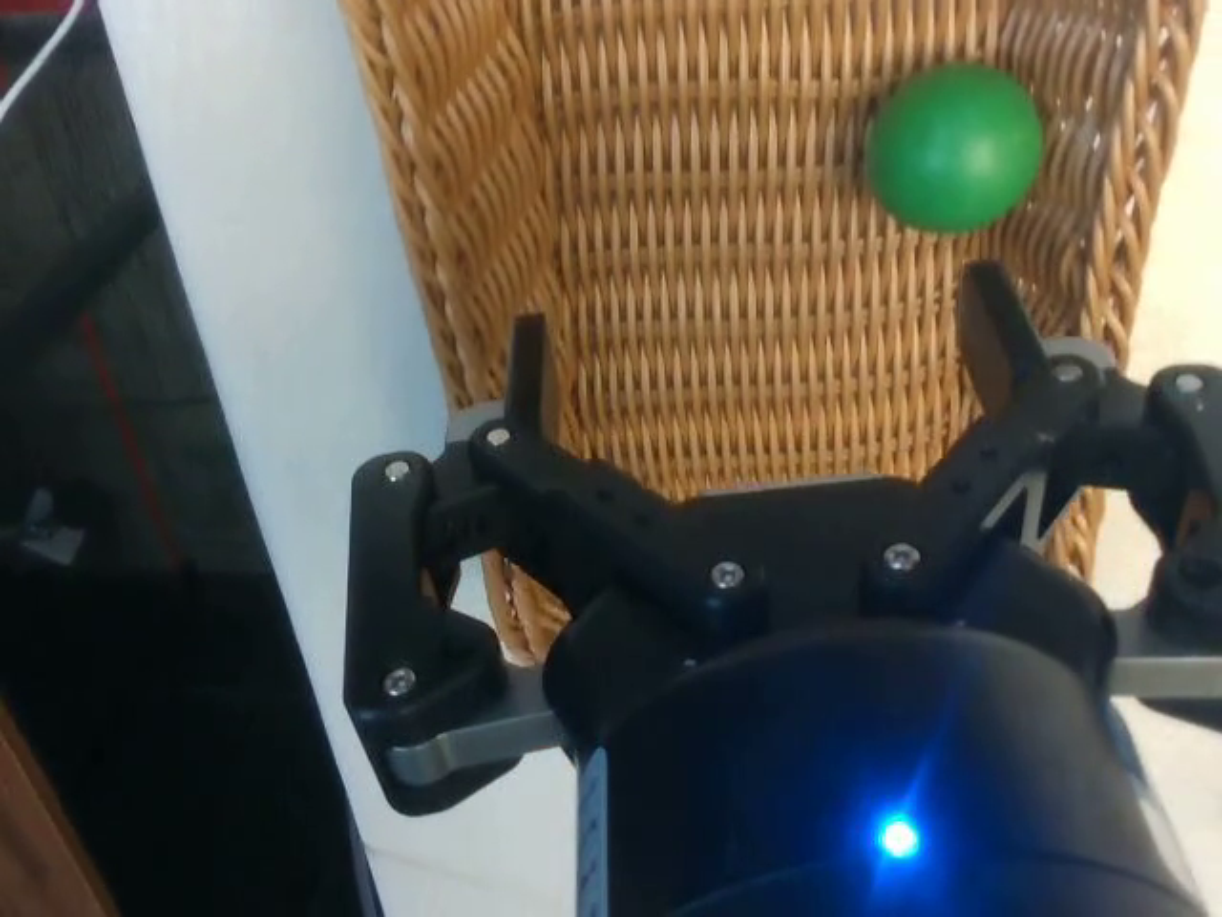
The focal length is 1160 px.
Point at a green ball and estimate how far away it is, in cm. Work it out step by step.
Position in the image: (957, 138)
Endpoints: (867, 148), (1041, 148)
Size in pixels = 1041 - 867 = 174 px
Real size: about 4.3 cm
Depth = focal length * real size / size in pixels = 1160 * 4.3 / 174 = 28.7 cm
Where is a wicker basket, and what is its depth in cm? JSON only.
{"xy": [634, 170], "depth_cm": 33.7}
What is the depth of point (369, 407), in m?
0.425
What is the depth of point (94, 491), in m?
1.539
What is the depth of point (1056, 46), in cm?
29.1
